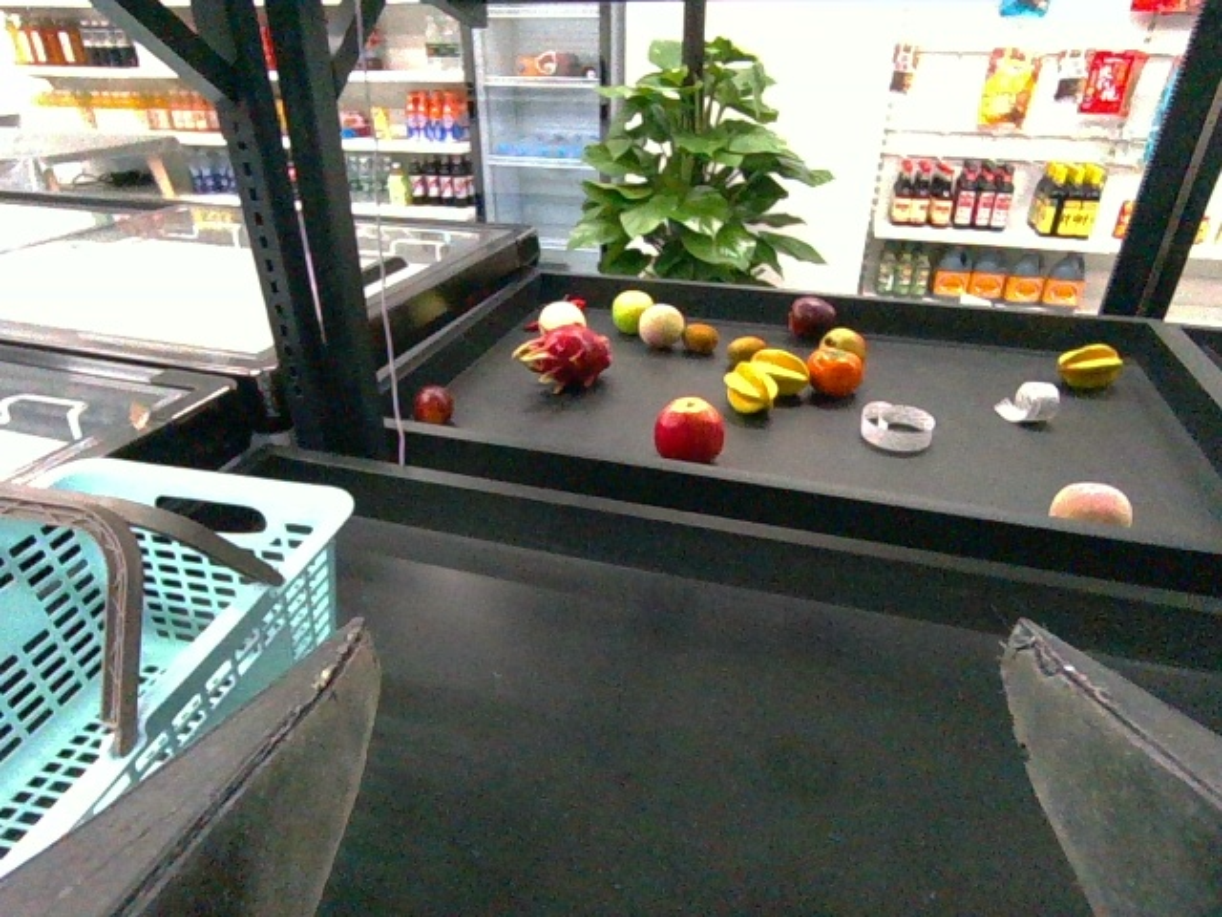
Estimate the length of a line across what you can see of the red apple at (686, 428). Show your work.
True size ~ 9.1 cm
Edges: (656, 424), (724, 433)
Size in pixels = sqrt((724 - 656)**2 + (433 - 424)**2) = 69 px
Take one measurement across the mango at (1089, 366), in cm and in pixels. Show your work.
True size ~ 7.7 cm
Edges: (1083, 345), (1097, 391)
Size in pixels = sqrt((1097 - 1083)**2 + (391 - 345)**2) = 48 px
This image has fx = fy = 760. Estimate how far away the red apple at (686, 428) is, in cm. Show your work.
Depth = focal length * true size / size in pixels = 760 * 9.1 / 69 = 100.2 cm
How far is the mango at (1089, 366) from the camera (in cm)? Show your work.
Depth = focal length * true size / size in pixels = 760 * 7.7 / 48 = 121.9 cm
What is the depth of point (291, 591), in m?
0.560
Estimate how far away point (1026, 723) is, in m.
0.095
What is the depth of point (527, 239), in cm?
163.2
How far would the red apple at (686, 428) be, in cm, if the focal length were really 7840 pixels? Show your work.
Depth = focal length * true size / size in pixels = 7840 * 9.1 / 69 = 1034.0 cm
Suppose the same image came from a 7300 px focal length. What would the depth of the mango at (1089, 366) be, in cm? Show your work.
Depth = focal length * true size / size in pixels = 7300 * 7.7 / 48 = 1171.0 cm
